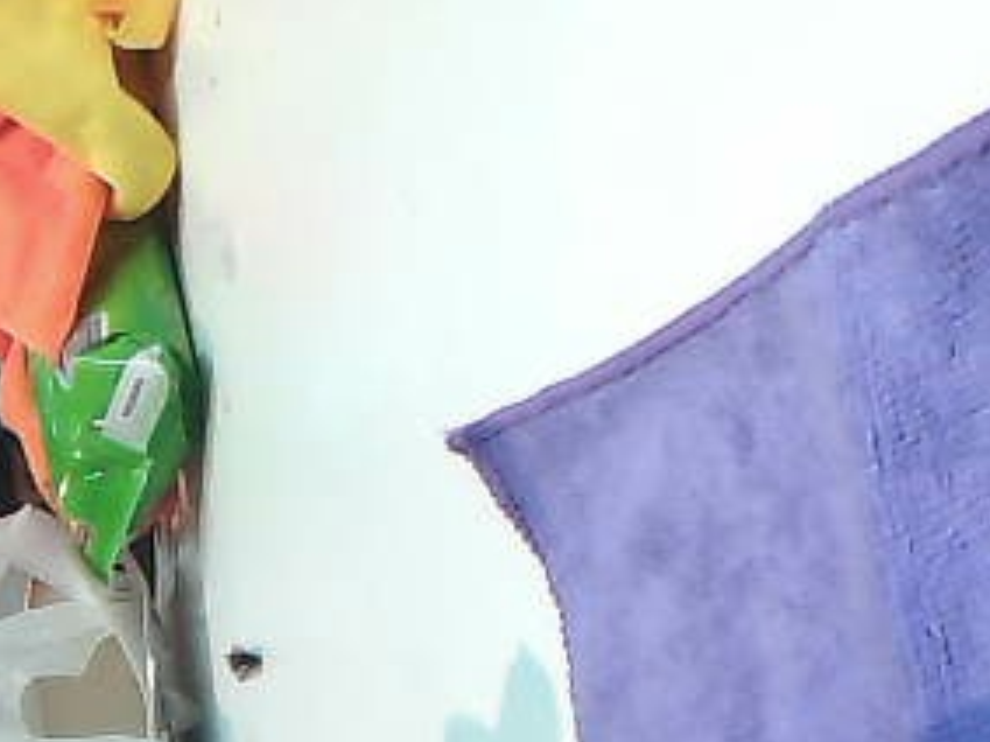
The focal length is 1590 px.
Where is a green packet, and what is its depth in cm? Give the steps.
Pixel: (120, 397)
Opposite edges: (43, 414), (197, 382)
Span in pixels = sqrt((197 - 43)^2 + (414 - 382)^2) = 157 px
Physical span ≈ 8.0 cm
Distance = focal length * physical span / span in pixels = 1590 * 8.0 / 157 = 81.0 cm
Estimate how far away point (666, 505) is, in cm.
30.8
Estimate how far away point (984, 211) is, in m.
0.212
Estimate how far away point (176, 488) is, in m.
0.853
